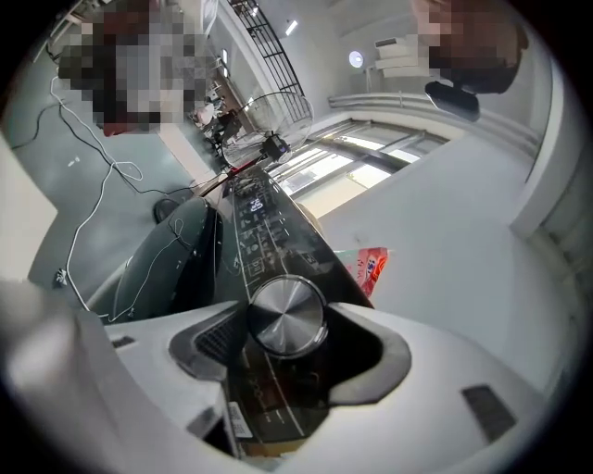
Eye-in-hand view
I'd like the distance from the camera to the spot at (313,312). Use m. Just the number.
Answer:
0.085
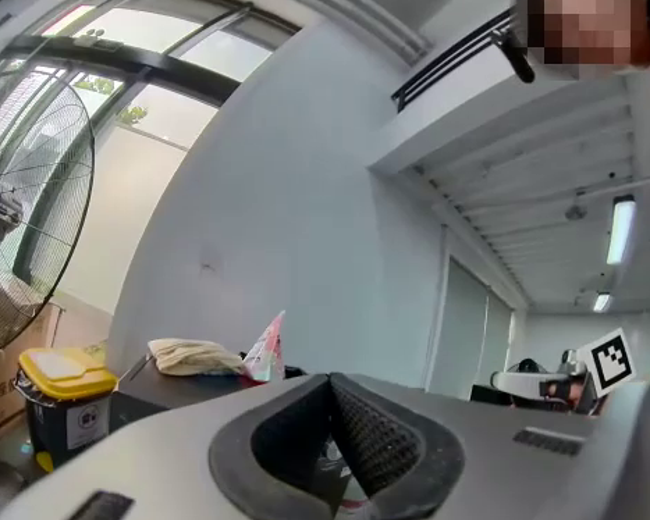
I'd like the distance from the camera to the spot at (433,199). Use m. Just the number.
Answer:
1.896
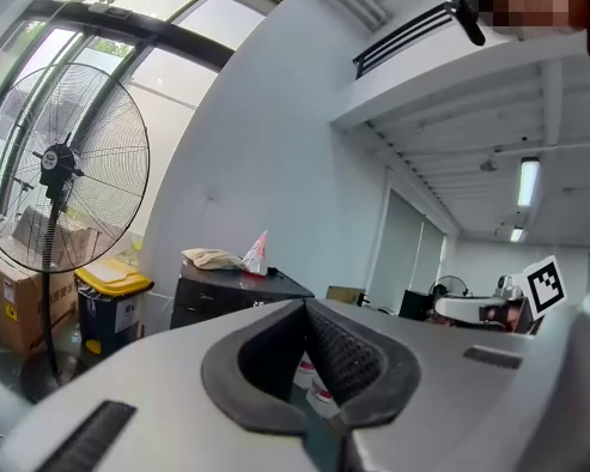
I'd like the distance from the camera to the spot at (195,153). Use m. Just the number.
Answer:
1.144
